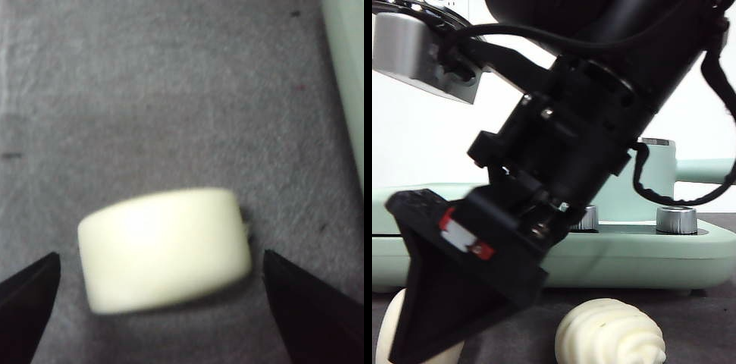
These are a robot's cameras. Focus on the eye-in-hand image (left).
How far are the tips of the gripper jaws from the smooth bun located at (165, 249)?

It's 12 millimetres.

